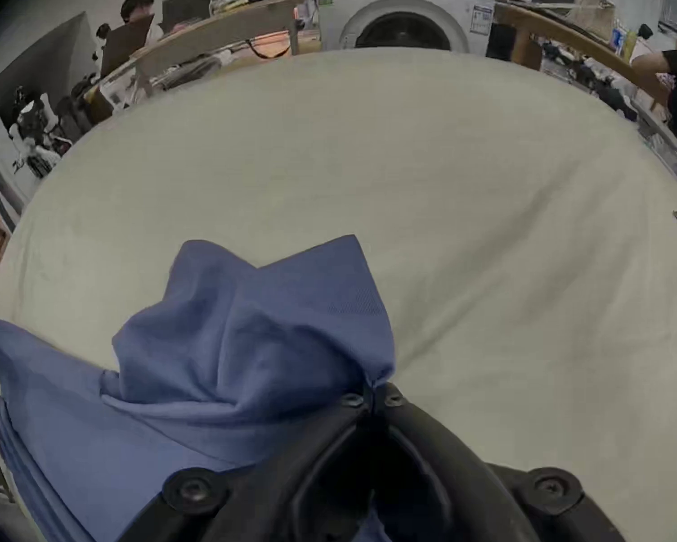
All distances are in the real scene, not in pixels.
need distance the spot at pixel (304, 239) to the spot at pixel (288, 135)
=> Roughly 13.6 cm.
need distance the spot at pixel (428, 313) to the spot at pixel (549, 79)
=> Roughly 71.4 cm.
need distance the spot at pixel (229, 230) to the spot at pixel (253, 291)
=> Roughly 6.4 cm.
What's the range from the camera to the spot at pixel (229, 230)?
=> Roughly 16.9 cm.
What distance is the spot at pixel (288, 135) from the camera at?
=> Roughly 22.5 cm.
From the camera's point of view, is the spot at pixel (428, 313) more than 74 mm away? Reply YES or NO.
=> YES.
